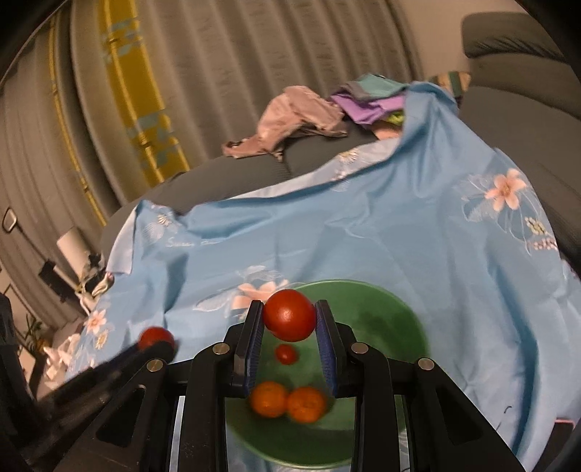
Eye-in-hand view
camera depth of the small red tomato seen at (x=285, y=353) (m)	0.257
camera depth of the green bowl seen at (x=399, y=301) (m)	0.198
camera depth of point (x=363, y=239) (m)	0.422
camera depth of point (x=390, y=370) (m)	0.068
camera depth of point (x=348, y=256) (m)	0.396
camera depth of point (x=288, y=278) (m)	0.393
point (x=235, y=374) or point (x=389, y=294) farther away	point (x=389, y=294)
